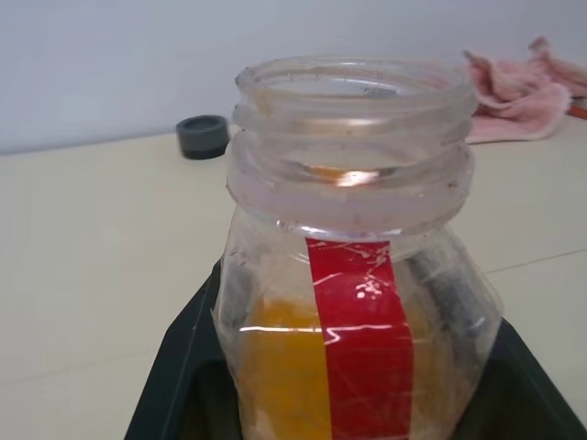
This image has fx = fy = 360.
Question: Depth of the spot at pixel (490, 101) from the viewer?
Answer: Approximately 46.5 centimeters

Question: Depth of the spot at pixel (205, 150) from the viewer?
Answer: Approximately 44.4 centimeters

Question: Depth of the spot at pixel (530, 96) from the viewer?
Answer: Approximately 45.7 centimeters

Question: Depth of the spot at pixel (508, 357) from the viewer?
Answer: Approximately 6.7 centimeters

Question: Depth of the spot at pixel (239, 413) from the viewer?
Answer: Approximately 6.6 centimeters

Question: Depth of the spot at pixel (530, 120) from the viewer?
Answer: Approximately 45.5 centimeters

